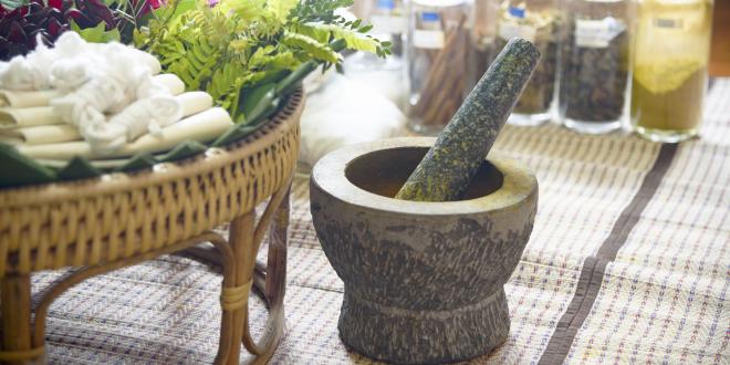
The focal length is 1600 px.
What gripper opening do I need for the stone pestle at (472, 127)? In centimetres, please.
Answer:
3.7 centimetres
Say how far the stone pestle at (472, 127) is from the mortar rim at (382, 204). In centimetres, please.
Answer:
10.3 centimetres
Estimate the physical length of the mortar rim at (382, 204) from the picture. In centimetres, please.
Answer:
16.5 centimetres
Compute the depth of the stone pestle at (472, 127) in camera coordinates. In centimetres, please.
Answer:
120.3 centimetres
